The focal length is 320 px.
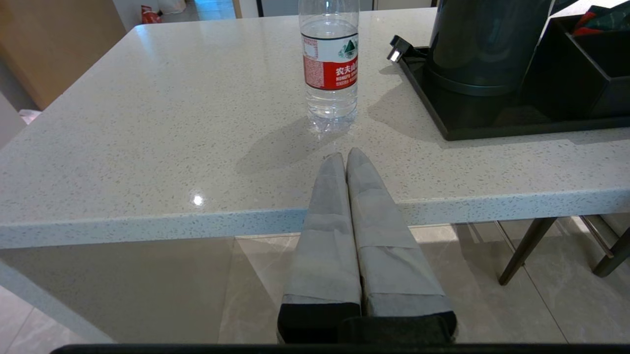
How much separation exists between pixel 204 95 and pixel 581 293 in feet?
4.660

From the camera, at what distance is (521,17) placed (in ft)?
1.261

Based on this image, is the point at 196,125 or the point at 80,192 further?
the point at 196,125

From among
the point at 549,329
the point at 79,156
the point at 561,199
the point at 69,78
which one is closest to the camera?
the point at 561,199

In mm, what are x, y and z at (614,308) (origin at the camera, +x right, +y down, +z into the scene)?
(1035, 445, 1125)

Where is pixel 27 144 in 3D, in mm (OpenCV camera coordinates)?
(-387, -50, 423)

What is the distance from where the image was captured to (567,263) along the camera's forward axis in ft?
4.084

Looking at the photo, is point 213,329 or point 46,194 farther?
point 213,329

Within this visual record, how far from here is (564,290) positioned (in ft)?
3.858

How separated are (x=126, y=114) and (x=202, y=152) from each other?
16.6 centimetres

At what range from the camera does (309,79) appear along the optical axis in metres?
0.370

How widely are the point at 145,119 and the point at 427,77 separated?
42.0cm

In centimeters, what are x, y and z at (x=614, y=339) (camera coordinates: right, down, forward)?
(96.9, 51.7, 105.6)

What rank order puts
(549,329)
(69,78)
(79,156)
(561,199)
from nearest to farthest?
1. (561,199)
2. (79,156)
3. (549,329)
4. (69,78)

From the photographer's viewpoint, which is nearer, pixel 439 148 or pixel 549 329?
pixel 439 148

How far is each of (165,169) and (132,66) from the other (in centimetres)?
33.2

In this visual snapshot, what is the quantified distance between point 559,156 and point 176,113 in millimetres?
490

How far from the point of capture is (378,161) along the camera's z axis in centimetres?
36.8

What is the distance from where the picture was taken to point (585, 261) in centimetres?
124.3

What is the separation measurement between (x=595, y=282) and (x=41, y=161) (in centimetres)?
163.3

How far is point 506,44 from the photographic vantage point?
1.329ft

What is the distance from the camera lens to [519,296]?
1.172 meters

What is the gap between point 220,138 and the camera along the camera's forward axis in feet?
1.343
